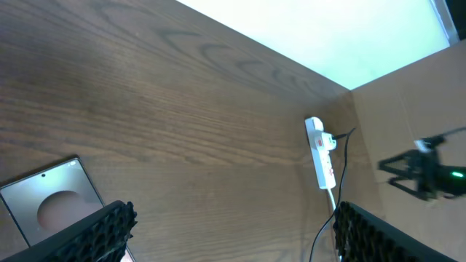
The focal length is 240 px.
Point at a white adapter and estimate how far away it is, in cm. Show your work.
Pixel: (322, 143)
Opposite edges: (317, 118), (332, 187)
Span in pixels = sqrt((332 - 317)^2 + (187 - 118)^2) = 71 px
Actual span ≈ 20.2 cm
Distance = focal length * actual span / span in pixels = 240 * 20.2 / 71 = 68.3 cm
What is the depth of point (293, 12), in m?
0.58
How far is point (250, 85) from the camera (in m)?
0.59
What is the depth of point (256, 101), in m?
0.59
